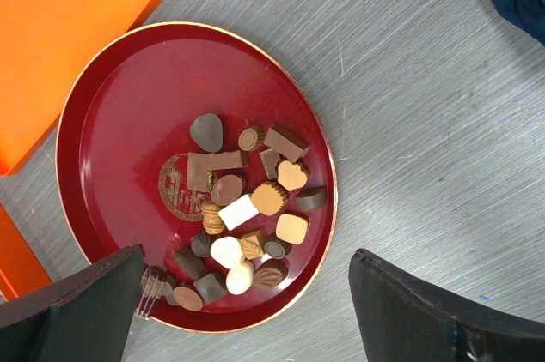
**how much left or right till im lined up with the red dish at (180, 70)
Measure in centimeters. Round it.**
left by 6 centimeters

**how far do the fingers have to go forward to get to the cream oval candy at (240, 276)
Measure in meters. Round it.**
about 0.10 meters

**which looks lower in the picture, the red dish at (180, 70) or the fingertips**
the fingertips

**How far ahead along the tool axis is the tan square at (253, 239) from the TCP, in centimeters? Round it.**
about 12 centimeters

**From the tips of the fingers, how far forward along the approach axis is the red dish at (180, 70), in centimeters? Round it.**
about 24 centimeters

